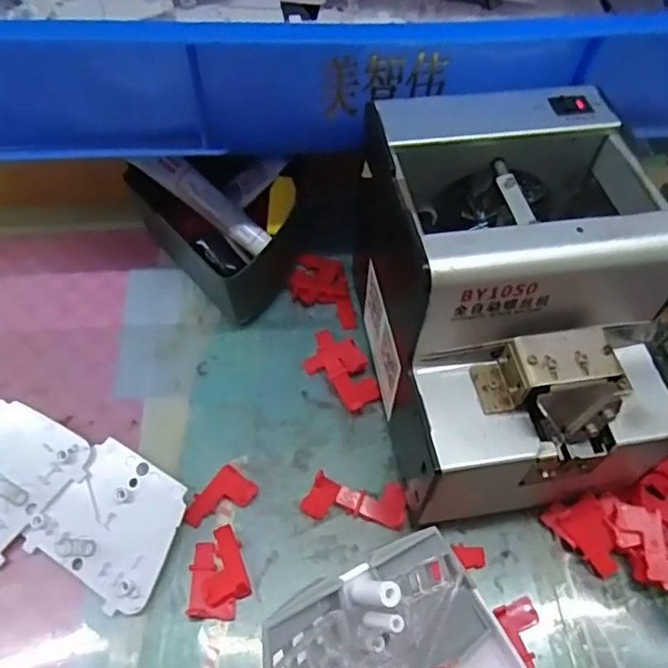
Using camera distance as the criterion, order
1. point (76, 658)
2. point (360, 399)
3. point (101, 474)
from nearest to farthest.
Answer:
point (76, 658) → point (101, 474) → point (360, 399)

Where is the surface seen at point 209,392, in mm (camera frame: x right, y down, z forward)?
(-77, 36, 361)

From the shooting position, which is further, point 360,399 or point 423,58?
point 360,399

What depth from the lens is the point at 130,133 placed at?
321 millimetres

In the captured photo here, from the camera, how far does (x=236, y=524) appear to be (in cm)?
31.5

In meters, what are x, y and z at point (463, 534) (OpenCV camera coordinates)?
(0.070, 0.109, 0.316)

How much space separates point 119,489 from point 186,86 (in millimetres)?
212

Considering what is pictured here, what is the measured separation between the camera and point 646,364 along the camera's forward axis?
0.288 metres

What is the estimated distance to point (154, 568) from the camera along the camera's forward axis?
0.291 metres

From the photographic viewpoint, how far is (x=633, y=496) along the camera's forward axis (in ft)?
1.046

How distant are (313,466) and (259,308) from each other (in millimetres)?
116

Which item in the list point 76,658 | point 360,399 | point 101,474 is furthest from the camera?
point 360,399

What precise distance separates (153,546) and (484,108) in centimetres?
27.7

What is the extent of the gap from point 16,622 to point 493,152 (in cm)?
33.4

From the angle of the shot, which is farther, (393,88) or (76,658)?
(393,88)

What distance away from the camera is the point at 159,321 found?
0.388 metres

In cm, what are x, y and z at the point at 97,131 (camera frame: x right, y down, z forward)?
(-13.0, -11.1, 32.0)

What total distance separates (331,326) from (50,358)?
18.4cm

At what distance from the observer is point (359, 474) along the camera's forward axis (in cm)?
33.4

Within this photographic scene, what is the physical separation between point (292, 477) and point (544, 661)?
15.6 centimetres

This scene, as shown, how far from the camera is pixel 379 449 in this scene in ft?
1.126

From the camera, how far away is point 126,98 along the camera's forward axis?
0.996 feet
